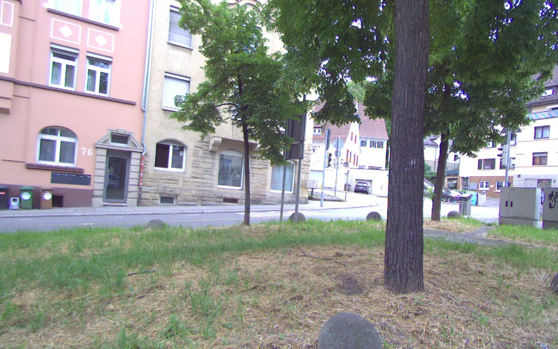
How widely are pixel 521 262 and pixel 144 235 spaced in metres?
6.47

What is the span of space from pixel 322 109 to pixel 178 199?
13083 millimetres

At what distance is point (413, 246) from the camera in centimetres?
614

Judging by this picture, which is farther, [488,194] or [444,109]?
[488,194]

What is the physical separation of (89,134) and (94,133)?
0.22 m

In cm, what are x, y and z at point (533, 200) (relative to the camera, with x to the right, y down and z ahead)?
(880, 87, 1212)

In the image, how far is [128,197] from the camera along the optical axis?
1628 cm

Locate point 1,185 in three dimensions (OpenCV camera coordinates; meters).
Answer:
(-10.93, 0.42, 13.32)

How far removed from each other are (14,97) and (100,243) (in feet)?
40.8

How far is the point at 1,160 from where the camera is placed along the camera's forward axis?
13923 mm

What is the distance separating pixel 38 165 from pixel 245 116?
37.8ft

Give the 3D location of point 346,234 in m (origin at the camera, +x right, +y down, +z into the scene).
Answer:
(1.31, 1.12, 6.73)

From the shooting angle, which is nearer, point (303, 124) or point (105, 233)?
point (105, 233)

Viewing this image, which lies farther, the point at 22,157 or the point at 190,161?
the point at 190,161

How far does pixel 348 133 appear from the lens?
49293mm

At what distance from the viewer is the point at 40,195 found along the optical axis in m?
14.0

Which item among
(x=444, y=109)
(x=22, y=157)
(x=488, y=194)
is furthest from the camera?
(x=488, y=194)

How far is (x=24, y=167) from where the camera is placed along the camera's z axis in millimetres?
14302

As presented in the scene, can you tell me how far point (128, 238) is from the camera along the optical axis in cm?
597

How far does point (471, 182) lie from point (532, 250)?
50.7 m

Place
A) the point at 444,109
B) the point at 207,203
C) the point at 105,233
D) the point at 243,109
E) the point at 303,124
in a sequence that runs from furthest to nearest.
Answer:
the point at 207,203, the point at 444,109, the point at 303,124, the point at 243,109, the point at 105,233

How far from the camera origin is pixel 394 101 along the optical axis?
410 centimetres

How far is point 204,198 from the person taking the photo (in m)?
18.3
